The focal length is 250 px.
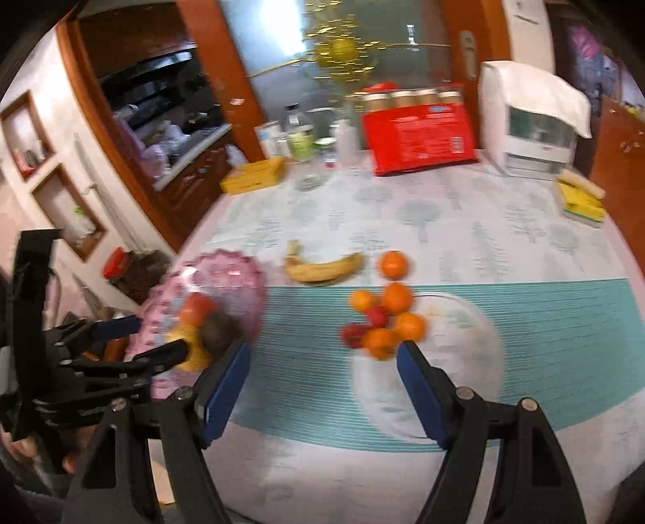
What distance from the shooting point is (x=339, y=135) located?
0.571 meters

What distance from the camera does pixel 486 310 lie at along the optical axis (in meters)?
0.290

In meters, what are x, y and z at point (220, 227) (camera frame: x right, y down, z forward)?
(-0.268, -0.128, 0.593)

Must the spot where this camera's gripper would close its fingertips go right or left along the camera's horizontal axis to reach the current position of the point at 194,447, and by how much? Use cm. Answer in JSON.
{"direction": "left", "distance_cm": 3.8}

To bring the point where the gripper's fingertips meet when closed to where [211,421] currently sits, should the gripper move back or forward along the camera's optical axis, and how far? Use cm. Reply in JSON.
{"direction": "back", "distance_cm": 6.3}

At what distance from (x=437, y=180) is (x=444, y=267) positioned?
26.9 cm

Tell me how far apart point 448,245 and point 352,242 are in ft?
0.557

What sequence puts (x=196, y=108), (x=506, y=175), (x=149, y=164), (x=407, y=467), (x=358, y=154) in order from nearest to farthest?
1. (x=407, y=467)
2. (x=506, y=175)
3. (x=358, y=154)
4. (x=149, y=164)
5. (x=196, y=108)

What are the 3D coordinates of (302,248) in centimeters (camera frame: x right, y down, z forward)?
(-4.0, -5.3, 45.9)

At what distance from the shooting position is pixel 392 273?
345 millimetres

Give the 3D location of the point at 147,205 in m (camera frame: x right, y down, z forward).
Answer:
(-0.937, -0.383, 1.027)

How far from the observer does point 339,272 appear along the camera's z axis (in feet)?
1.212

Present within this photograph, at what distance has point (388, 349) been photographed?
0.271 m

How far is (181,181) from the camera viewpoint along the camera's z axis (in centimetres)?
129.1

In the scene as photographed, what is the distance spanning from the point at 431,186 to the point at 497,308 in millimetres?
324

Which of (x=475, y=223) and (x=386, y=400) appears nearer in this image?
(x=386, y=400)

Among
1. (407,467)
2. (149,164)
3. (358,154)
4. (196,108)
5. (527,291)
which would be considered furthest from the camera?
(196,108)

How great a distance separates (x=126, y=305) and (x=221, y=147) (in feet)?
4.425

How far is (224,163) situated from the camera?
1665 millimetres

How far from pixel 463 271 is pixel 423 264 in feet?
0.222

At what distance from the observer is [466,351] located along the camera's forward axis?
267 millimetres

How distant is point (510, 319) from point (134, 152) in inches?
60.29

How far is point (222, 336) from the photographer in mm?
314

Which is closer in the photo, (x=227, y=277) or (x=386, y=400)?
(x=386, y=400)

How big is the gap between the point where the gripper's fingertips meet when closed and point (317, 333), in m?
0.217

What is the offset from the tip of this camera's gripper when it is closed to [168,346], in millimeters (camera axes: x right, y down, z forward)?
(-115, 14, 21)

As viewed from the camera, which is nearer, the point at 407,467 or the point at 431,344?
the point at 407,467
